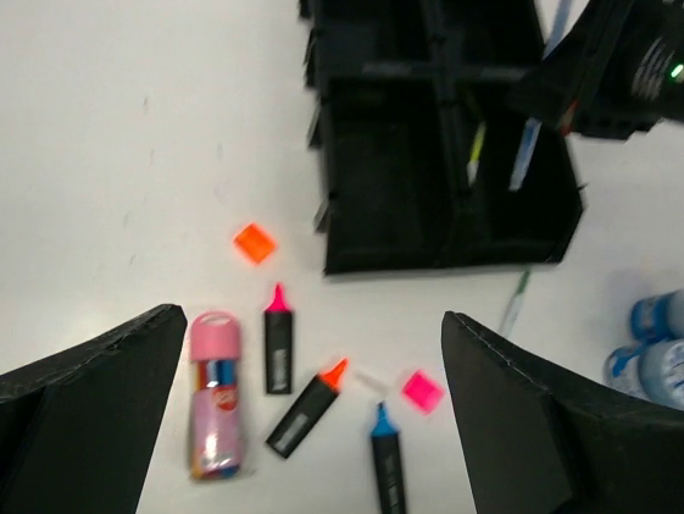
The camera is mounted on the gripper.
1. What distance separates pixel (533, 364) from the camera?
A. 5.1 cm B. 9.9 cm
B
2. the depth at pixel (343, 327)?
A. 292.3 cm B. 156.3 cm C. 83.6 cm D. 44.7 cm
D
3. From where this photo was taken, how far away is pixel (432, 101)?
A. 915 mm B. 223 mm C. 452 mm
C
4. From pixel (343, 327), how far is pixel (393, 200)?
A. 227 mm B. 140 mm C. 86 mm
B
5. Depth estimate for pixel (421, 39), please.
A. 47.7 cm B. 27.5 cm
A
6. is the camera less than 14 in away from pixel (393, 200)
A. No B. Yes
A
